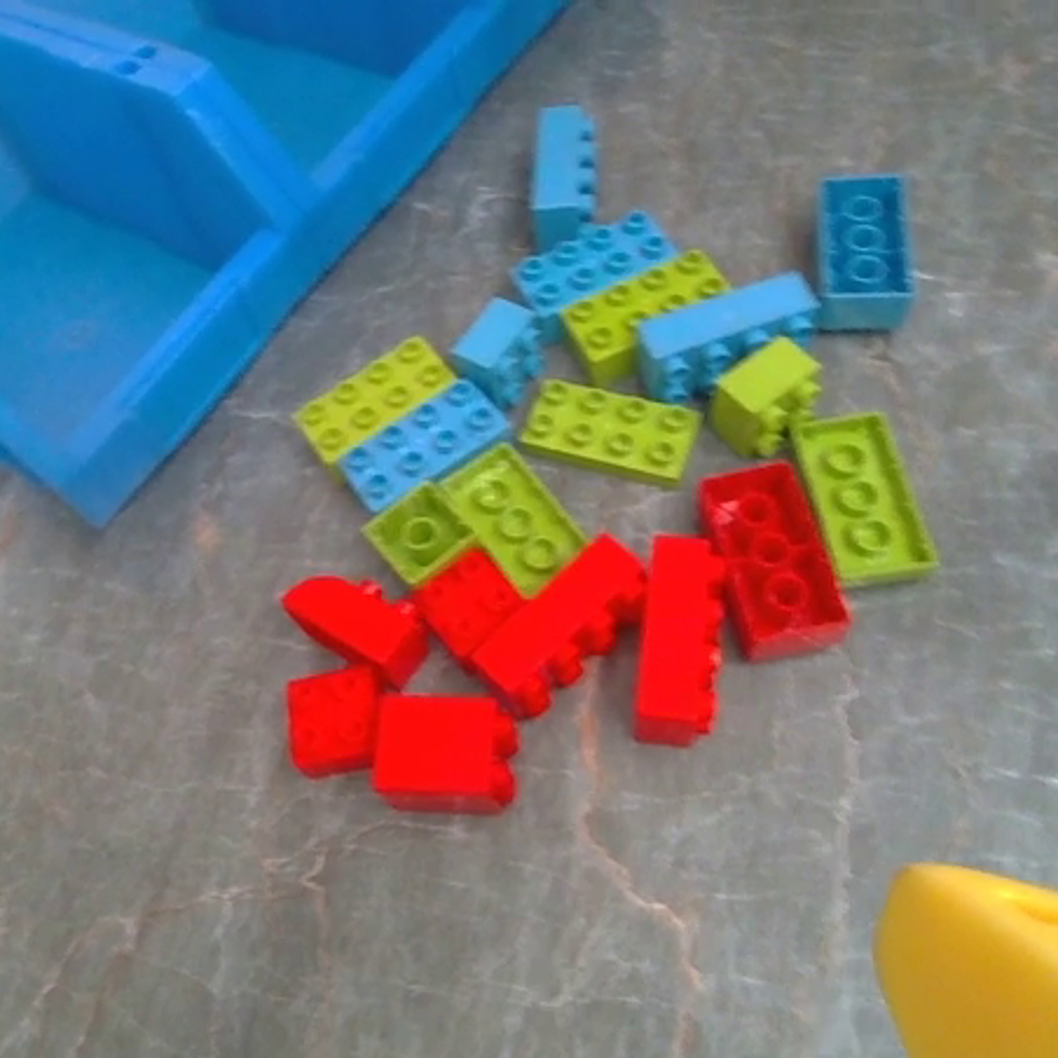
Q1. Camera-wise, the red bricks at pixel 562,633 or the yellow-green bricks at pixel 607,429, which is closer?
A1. The red bricks

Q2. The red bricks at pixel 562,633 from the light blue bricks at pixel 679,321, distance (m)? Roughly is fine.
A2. 0.13 m

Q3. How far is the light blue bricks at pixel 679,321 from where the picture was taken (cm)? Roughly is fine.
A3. 35 cm

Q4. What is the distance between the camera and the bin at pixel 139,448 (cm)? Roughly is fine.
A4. 37 cm

